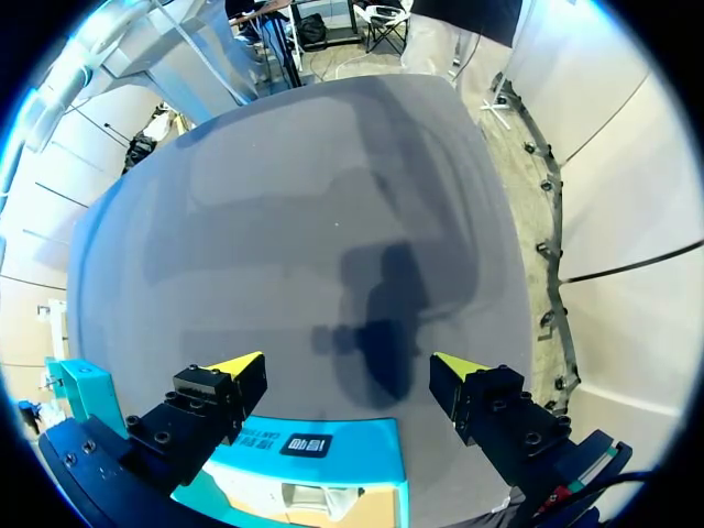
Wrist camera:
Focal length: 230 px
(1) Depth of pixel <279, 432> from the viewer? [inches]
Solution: 9.8 in
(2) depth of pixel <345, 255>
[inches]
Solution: 12.8 in
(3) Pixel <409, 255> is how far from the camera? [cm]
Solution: 31.6 cm
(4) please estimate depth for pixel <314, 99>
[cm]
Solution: 38.6 cm
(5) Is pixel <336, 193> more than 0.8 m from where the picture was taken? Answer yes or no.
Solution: no
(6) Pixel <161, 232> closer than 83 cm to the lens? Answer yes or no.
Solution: yes
